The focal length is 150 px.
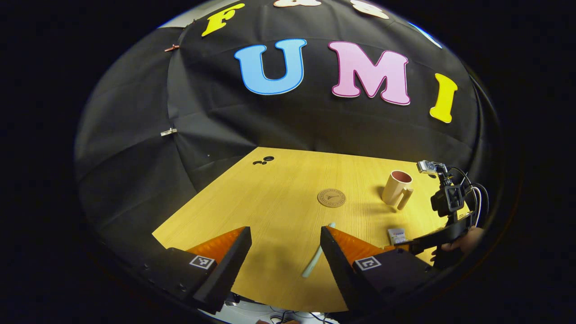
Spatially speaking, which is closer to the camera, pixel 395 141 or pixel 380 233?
pixel 380 233

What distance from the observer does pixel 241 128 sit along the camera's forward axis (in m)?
0.69

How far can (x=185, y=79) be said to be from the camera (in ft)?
1.60

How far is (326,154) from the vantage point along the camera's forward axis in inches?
27.72

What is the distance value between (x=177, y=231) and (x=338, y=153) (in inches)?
29.78

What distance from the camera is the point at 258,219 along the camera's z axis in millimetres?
351

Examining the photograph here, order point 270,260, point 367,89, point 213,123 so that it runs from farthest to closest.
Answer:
point 213,123 > point 367,89 > point 270,260

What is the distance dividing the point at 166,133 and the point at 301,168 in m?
0.69

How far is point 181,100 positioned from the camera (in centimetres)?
52.0

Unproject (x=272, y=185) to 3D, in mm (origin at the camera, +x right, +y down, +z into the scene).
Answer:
(-53, 78, 492)

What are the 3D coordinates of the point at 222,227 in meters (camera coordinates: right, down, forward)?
(-0.170, 0.184, 0.319)

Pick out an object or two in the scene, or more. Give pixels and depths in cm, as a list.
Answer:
- cup (397, 189): 31.9 cm
- coaster (330, 198): 41.4 cm
- toothbrush (317, 255): 23.9 cm
- toothpaste (397, 235): 24.3 cm

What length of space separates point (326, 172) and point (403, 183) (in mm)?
303

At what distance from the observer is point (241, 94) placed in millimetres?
578

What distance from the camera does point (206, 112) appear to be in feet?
2.04

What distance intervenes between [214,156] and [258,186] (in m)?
0.40

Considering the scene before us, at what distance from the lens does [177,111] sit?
0.53 metres

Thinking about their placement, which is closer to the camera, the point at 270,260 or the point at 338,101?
the point at 270,260
